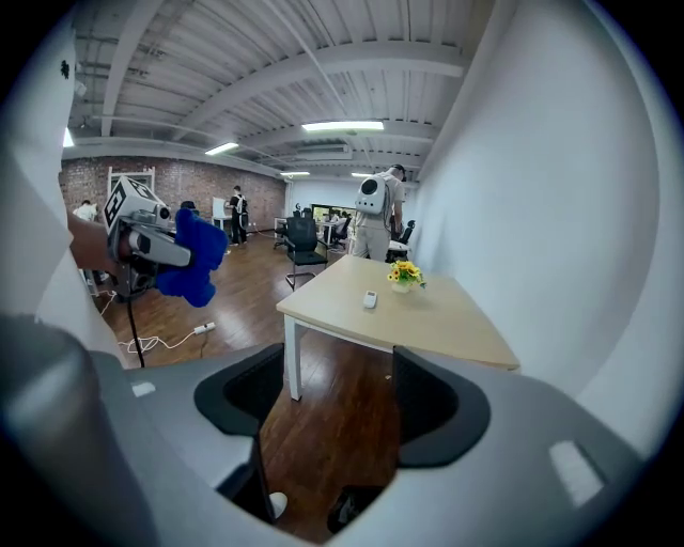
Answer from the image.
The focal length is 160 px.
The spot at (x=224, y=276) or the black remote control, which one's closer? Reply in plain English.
The camera can't see the black remote control from here.
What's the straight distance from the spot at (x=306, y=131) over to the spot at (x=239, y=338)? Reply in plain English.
Close to 11.5 ft.
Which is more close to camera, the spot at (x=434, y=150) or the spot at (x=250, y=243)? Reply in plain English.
The spot at (x=434, y=150) is closer.
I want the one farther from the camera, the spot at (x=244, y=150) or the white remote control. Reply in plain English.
The spot at (x=244, y=150) lies farther out.
